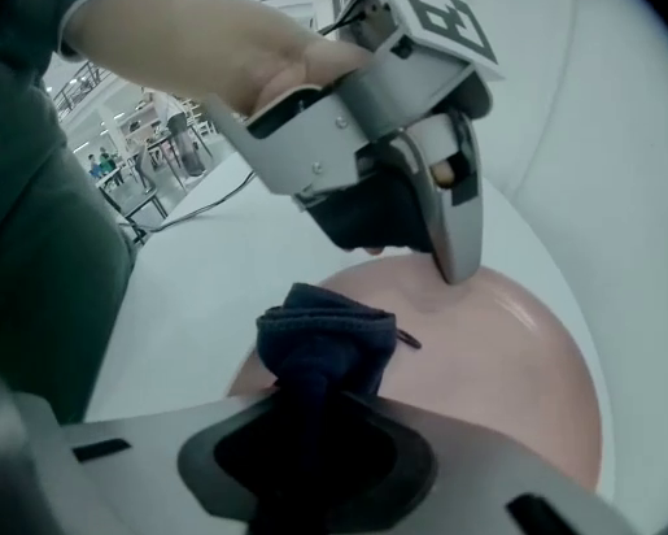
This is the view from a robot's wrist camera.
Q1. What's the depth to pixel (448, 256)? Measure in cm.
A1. Estimated at 11.1 centimeters.

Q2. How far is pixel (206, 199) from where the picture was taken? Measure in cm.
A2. About 28.2 centimeters.

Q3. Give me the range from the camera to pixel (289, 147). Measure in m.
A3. Roughly 0.072 meters from the viewpoint.

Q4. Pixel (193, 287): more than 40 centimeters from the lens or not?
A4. nope

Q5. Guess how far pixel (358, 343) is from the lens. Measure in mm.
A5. 100 millimeters, roughly.

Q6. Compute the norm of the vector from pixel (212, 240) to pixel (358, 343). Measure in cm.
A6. Looks like 21.4 centimeters.

